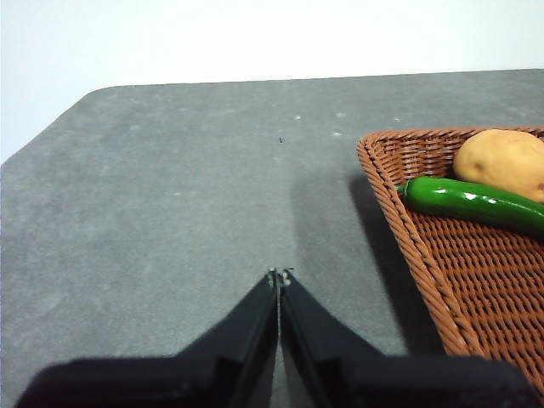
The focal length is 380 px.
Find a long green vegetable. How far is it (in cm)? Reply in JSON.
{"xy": [472, 203], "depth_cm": 31.8}
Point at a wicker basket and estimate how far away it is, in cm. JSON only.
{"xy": [399, 221], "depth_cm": 24.9}
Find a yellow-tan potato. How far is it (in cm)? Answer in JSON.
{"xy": [501, 162], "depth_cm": 31.9}
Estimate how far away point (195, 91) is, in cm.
69.5
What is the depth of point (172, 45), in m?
0.696
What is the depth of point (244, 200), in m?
0.392
